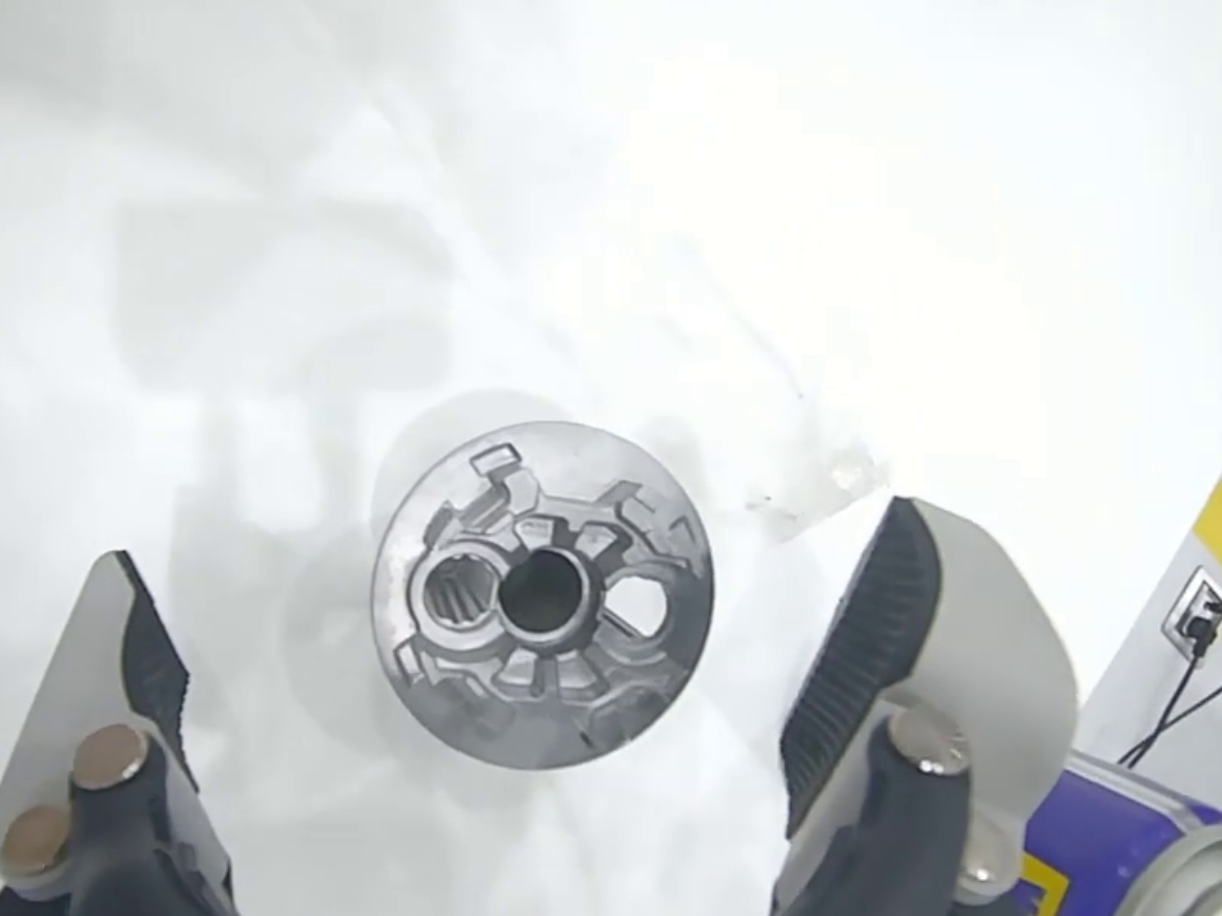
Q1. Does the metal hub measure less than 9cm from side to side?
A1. yes

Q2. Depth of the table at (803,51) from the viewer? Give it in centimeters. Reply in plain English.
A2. From where the picture was taken, the table is about 17.9cm away.

